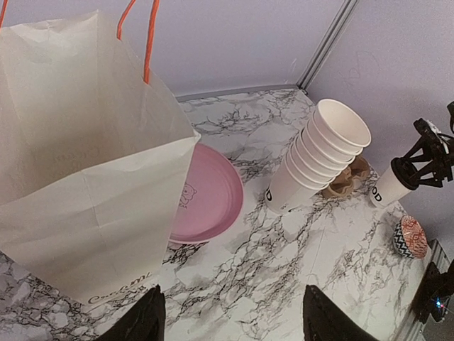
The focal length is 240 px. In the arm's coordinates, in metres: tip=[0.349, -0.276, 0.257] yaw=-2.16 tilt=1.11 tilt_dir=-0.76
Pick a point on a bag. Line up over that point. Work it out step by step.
Bag: pixel (79, 178)
Going straight down, the gripper lands at: (176, 320)
Gap right in the picture ≈ -0.071 m
Gap up in the picture ≈ 0.037 m
Picture right, in the arm's axes = (cos(yaw), sin(yaw)) = (cos(-2.16), sin(-2.16)) = (-0.556, -0.831)
Picture up, in the arm's axes = (-sin(yaw), cos(yaw)) = (0.831, -0.556)
Move = gap right × picture right + gap up × picture up = -0.071 × (-0.556, -0.831) + 0.037 × (0.831, -0.556) = (0.070, 0.038) m
Target = tip + move = (0.349, -0.276) + (0.070, 0.038) = (0.419, -0.238) m
Length of the move = √(0.070² + 0.038²) = 0.080 m
Already lined up (within 0.02 m)? 0.080 ≥ 0.02, so no
